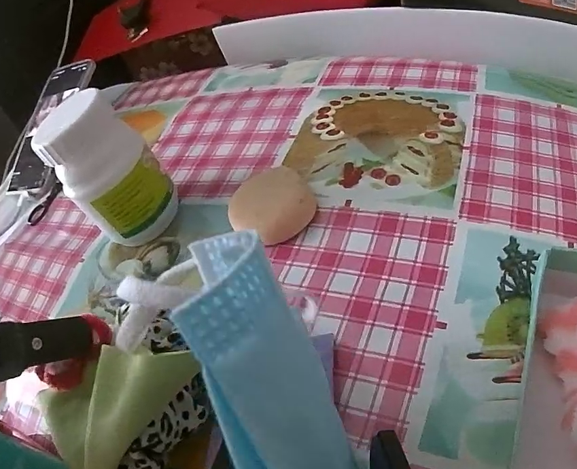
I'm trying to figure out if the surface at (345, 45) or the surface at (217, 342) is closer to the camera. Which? The surface at (217, 342).
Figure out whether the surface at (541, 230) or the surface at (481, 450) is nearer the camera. The surface at (481, 450).
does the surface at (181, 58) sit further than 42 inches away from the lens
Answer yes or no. No.
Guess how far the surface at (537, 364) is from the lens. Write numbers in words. Five inches.
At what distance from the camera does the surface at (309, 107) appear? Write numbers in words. Twelve inches.
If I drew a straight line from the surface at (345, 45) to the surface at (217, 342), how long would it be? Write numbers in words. Fourteen inches.
